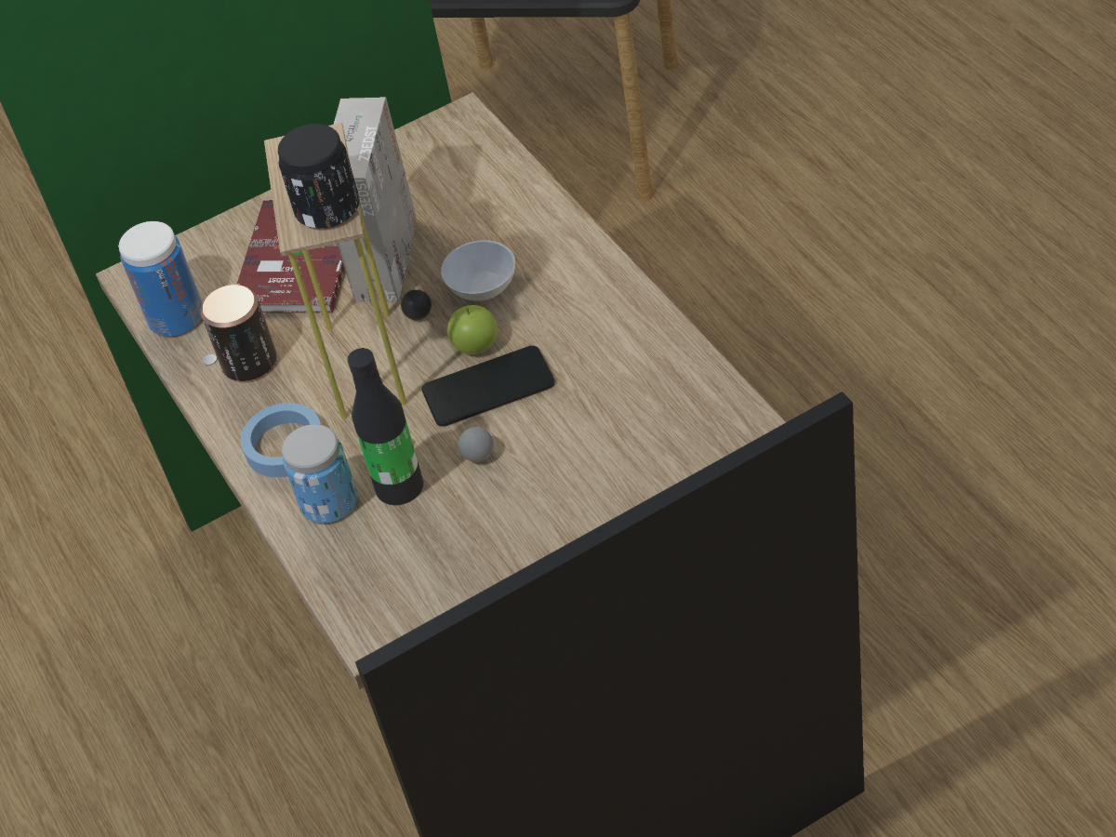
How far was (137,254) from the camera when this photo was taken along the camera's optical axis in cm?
253.1

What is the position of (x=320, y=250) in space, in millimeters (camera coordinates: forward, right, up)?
(2682, -321, 227)

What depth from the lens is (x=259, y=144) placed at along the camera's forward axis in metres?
2.90

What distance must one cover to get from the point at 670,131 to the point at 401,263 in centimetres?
132.7

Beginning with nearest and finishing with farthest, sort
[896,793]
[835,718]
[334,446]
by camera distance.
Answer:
[334,446]
[835,718]
[896,793]

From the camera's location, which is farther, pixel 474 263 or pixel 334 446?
pixel 474 263

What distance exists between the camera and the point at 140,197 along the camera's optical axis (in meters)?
2.85

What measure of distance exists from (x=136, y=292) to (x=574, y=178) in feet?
4.50

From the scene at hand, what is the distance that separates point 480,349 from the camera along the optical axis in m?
2.51

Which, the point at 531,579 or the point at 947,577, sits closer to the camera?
the point at 531,579

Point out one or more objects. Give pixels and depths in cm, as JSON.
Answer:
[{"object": "box", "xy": [377, 196], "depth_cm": 251.2}, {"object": "phone", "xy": [487, 385], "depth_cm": 248.9}]

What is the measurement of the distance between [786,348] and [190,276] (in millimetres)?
1212

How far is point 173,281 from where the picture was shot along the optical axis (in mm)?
2563

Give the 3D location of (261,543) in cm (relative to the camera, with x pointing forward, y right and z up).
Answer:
(329.9, -49.2, -20.8)

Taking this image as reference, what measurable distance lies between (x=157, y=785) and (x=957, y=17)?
2165 millimetres

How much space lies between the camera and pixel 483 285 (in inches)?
102.86

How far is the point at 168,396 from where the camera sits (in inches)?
122.77

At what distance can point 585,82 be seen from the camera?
13.030 feet
